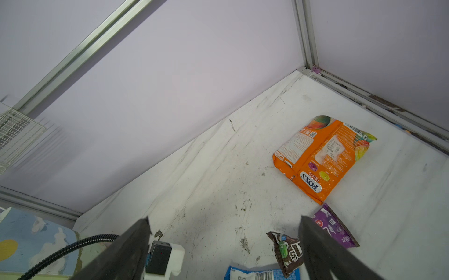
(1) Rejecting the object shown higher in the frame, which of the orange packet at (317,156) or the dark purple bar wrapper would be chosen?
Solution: The dark purple bar wrapper
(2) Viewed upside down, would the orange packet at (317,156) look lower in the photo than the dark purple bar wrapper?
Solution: Yes
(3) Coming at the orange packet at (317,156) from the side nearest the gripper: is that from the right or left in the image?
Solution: Left
